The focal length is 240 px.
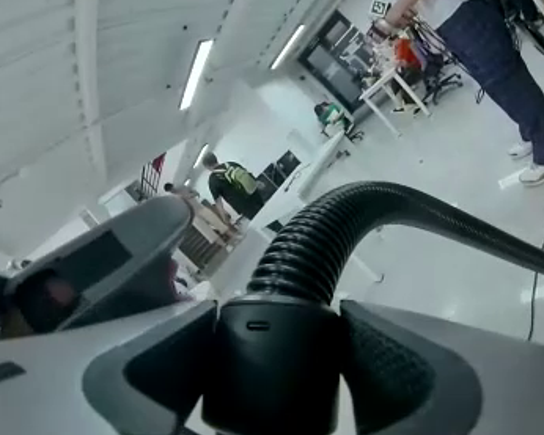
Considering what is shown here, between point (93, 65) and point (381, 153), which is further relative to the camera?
point (381, 153)

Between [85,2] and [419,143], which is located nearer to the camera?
[85,2]

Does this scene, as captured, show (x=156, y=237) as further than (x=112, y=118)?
No

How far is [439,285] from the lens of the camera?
1054 millimetres

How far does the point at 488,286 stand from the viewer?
81.5 cm

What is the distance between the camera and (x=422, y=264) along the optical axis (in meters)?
1.251

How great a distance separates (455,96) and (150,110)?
4512mm

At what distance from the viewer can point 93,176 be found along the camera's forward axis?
358.4 cm

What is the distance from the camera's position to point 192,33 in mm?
2574

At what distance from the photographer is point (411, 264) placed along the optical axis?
132.2 centimetres

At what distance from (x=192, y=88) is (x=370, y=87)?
8.428ft

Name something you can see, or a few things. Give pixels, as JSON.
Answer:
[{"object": "hose", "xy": [398, 208]}]

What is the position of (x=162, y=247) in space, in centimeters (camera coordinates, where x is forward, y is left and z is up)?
(12.4, 5.9, -1.7)

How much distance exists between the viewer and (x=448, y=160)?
1684mm

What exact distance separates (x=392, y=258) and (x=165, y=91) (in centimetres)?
381.9

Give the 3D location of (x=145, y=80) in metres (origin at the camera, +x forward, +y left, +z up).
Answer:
(2.725, 1.760, 1.834)

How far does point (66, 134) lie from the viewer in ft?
7.539

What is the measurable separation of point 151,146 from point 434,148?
185.29 inches
